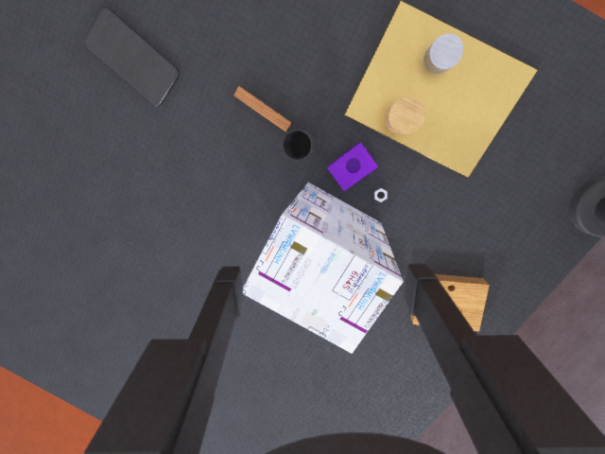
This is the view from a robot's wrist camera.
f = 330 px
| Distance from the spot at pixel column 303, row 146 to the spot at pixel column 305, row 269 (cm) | 26 |
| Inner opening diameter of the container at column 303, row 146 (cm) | 4 |
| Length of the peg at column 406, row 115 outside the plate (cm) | 5 |
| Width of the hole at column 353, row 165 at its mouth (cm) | 2 |
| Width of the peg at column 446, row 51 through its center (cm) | 4 |
